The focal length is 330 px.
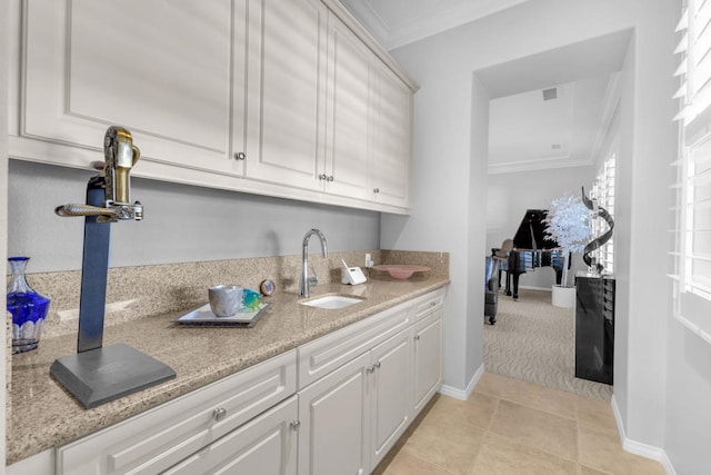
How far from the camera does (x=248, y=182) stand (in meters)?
1.35

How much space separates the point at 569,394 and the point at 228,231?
2794mm

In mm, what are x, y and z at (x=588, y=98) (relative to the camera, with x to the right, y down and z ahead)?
(2807, -1675, 3953)

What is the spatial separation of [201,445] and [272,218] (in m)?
1.24

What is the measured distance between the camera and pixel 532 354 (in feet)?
11.0

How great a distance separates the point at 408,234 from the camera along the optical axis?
9.00 ft

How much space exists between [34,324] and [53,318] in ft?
0.44

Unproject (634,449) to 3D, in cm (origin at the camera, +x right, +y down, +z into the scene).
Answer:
(162, 123, 190)

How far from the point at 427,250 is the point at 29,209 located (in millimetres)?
2277

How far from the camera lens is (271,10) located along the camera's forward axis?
1406mm

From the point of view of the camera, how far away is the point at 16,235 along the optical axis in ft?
3.21

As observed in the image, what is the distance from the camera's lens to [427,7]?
2482mm

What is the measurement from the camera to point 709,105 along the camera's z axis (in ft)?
4.22

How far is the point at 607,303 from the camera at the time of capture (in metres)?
2.69

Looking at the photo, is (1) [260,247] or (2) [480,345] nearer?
(1) [260,247]

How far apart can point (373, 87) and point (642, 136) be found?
1602 millimetres

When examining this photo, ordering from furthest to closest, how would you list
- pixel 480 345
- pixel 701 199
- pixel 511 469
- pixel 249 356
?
1. pixel 480 345
2. pixel 511 469
3. pixel 701 199
4. pixel 249 356

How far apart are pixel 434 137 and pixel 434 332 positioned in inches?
58.5

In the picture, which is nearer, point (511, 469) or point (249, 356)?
point (249, 356)

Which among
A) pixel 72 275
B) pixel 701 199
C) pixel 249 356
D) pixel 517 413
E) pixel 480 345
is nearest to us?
pixel 249 356

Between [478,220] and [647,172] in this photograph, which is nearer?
[647,172]

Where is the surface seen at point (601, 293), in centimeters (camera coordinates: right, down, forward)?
(207, 47, 276)

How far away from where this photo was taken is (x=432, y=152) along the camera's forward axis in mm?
2605
